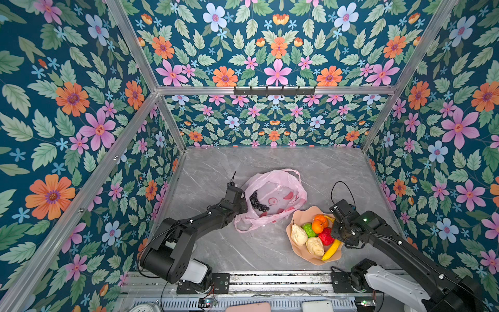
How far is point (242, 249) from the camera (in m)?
0.84
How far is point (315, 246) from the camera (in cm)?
78.2
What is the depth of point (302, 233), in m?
0.80
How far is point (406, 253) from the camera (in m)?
0.47
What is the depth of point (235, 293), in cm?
73.4
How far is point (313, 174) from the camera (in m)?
1.11
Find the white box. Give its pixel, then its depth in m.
(324, 305), 0.689 m
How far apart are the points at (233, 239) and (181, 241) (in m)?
0.45
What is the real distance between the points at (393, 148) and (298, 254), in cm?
74.7
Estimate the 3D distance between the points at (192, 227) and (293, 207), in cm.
52.0
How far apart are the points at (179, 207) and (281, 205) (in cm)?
51.8
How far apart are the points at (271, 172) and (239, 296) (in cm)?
52.2
